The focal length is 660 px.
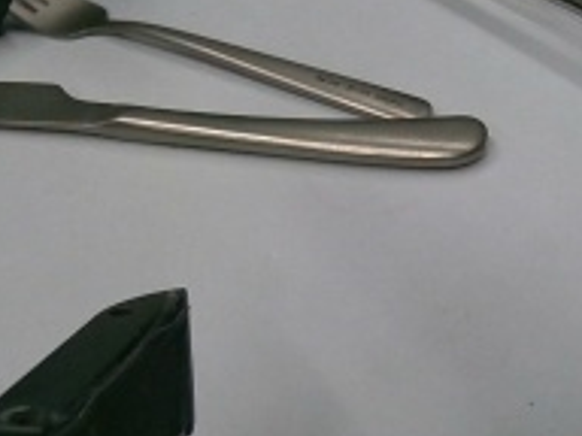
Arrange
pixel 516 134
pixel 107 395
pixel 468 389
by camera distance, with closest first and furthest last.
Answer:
pixel 107 395, pixel 468 389, pixel 516 134

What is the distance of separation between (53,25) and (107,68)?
3.9cm

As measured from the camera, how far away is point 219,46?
0.23 meters

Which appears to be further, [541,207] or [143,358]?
[541,207]

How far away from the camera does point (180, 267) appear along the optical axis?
0.552ft

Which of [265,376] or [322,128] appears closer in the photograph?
[265,376]

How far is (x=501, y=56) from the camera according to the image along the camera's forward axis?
210mm

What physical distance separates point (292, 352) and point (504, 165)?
0.08 m

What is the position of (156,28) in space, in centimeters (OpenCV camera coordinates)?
(-4.6, -6.6, 24.8)

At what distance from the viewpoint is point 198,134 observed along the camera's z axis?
0.649ft

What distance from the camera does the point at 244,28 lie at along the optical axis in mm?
243

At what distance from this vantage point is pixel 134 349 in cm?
7.8

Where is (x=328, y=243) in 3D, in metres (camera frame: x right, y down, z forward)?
(0.010, 0.007, 0.166)

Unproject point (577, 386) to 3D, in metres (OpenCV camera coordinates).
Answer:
(0.059, 0.034, 0.127)

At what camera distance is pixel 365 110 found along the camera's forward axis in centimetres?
19.8

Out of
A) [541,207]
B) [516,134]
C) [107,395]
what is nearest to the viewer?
[107,395]

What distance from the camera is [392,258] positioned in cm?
15.9

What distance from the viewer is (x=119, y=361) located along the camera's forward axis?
7.5cm

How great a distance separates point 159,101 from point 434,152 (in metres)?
0.09

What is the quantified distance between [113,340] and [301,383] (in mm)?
67

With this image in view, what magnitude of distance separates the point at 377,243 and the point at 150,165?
0.07 m

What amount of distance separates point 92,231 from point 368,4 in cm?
12.8
